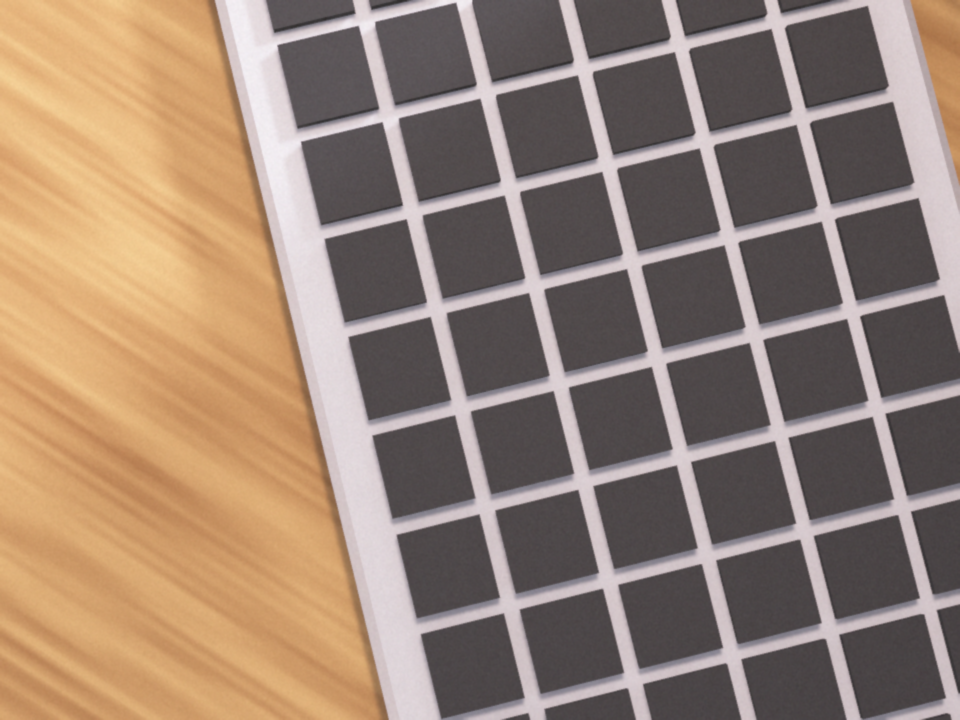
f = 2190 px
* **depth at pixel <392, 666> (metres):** 0.41
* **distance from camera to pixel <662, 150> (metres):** 0.42
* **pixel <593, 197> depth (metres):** 0.41
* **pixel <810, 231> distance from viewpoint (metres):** 0.41
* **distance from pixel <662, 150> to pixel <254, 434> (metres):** 0.10
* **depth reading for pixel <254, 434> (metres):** 0.42
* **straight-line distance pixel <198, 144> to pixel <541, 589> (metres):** 0.11
